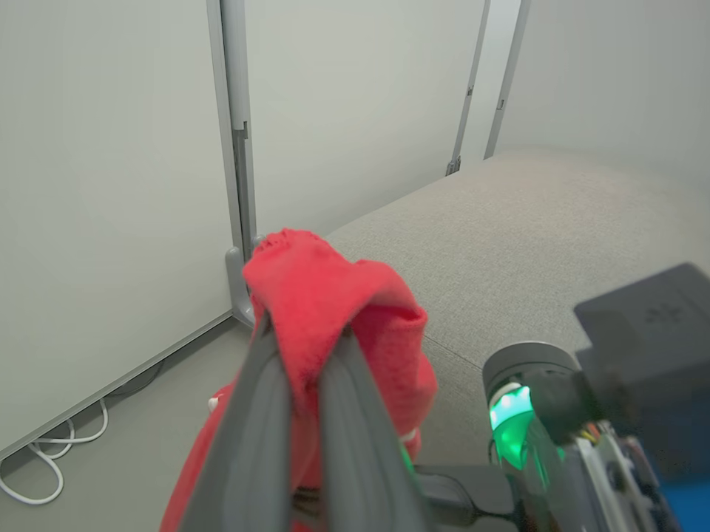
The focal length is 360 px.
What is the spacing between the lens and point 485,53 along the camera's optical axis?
4.330 ft

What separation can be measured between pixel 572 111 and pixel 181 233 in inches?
49.97

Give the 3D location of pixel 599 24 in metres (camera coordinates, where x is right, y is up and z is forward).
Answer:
(0.720, 0.715, 1.087)

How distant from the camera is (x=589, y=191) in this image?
0.815 m

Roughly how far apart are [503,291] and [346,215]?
66.5 cm

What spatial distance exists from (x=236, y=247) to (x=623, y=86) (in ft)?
3.972

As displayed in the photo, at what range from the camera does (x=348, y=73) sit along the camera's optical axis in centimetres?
85.3

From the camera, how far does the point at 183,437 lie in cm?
65.7

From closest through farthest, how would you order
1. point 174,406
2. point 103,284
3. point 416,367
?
point 416,367, point 103,284, point 174,406

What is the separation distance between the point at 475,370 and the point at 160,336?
0.602 m

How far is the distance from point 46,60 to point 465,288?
61.6cm

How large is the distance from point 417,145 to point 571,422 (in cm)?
127.3

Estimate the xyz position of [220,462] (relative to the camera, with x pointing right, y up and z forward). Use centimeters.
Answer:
(-2.0, -3.0, 5.3)

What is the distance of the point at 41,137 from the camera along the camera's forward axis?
0.419 metres

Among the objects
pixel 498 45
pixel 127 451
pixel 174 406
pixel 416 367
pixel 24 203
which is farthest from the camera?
pixel 498 45

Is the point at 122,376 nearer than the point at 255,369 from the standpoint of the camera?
No

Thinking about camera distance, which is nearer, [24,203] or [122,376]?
[24,203]

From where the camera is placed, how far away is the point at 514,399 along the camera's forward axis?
159 mm

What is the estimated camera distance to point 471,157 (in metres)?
1.546

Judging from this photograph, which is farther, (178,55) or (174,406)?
(174,406)

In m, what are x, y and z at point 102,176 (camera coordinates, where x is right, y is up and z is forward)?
(-0.384, 0.137, 0.501)

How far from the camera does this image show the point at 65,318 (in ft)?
1.740

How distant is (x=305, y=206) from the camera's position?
3.027 ft
